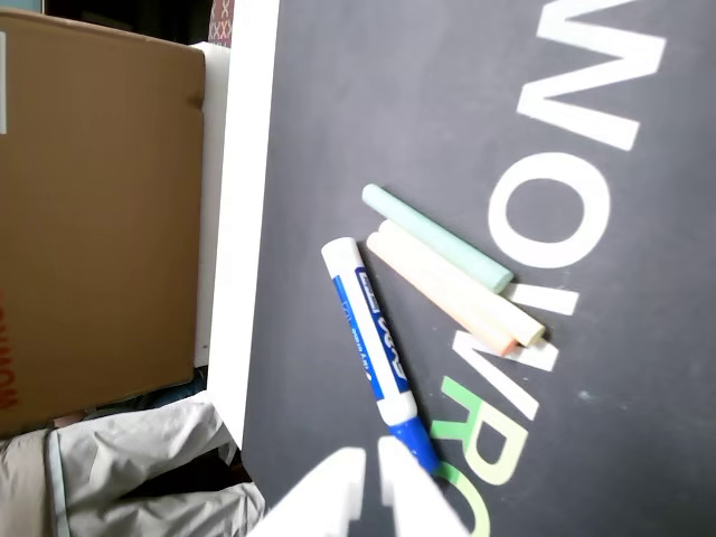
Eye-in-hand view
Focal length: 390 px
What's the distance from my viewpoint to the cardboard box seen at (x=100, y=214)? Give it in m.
0.396 m
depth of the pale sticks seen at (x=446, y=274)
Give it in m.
0.156 m
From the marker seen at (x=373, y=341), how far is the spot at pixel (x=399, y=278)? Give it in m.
0.033 m
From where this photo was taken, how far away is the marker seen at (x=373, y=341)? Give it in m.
0.183 m
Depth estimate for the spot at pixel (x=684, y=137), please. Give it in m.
0.103 m
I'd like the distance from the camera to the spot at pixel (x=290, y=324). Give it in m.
0.270 m
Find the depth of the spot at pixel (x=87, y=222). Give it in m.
0.392 m
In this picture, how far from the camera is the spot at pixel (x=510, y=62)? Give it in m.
0.137 m
